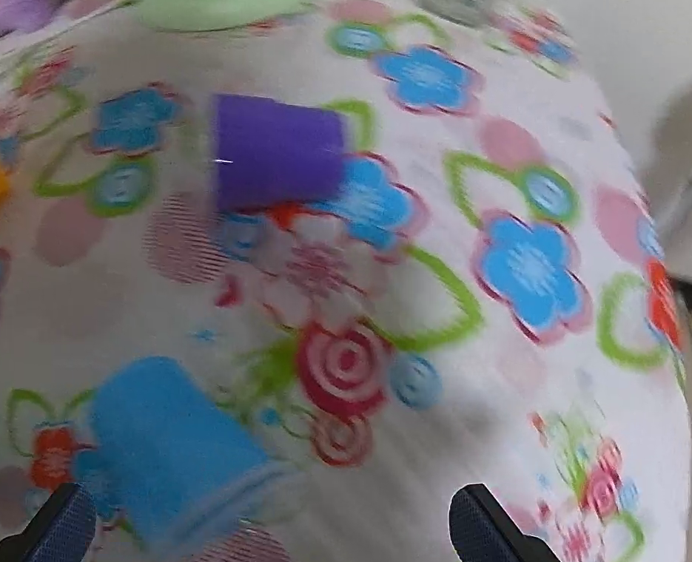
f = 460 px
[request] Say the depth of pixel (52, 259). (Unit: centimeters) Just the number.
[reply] 24.4
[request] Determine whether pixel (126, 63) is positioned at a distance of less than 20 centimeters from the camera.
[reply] No.
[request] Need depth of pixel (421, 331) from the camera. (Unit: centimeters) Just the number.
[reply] 24.1
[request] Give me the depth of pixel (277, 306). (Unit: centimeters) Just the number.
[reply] 24.0
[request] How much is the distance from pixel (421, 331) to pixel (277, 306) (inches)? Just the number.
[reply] 3.1
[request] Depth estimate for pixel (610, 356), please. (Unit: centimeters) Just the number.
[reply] 24.6
